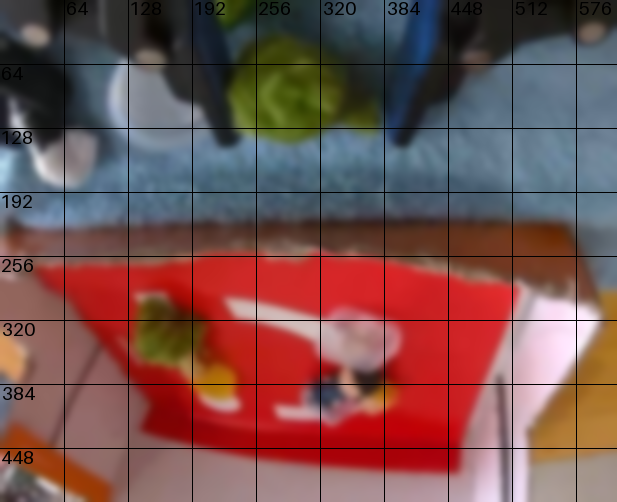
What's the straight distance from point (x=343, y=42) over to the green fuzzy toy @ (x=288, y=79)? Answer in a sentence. The distance of point (x=343, y=42) from the green fuzzy toy @ (x=288, y=79) is about 3.6 centimeters.
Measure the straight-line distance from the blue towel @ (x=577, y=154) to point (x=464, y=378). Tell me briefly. Straight-line distance, the blue towel @ (x=577, y=154) to point (x=464, y=378): 14.2 centimeters.
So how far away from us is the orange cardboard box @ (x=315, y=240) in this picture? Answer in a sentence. Looking through the camera, the orange cardboard box @ (x=315, y=240) is about 11.6 centimeters away.
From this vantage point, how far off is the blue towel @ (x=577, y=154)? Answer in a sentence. The blue towel @ (x=577, y=154) lies at roughly 11.3 centimeters from the camera.
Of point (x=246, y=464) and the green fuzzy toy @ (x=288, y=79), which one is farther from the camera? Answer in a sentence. Between the green fuzzy toy @ (x=288, y=79) and point (x=246, y=464), the object deeper in the scene is point (x=246, y=464).
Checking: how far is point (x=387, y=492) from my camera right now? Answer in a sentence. Judging by eye, point (x=387, y=492) is 24.2 centimeters from the camera.
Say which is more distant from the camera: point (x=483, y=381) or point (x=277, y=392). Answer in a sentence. Depth comparison of point (x=483, y=381) and point (x=277, y=392): the farther is point (x=277, y=392).
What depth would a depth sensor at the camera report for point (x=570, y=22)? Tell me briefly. The distance between the lens and point (x=570, y=22) is 5.8 centimeters.
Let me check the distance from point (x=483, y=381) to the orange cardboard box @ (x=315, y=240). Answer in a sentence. From point (x=483, y=381) to the orange cardboard box @ (x=315, y=240) it is 15.6 centimeters.
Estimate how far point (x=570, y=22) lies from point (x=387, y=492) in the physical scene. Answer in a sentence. A string stretched from point (x=387, y=492) to point (x=570, y=22) would measure 28.3 centimeters.
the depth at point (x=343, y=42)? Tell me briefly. From the lens, point (x=343, y=42) is about 10.8 centimeters away.
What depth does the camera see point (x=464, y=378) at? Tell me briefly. From the lens, point (x=464, y=378) is about 20.8 centimeters away.
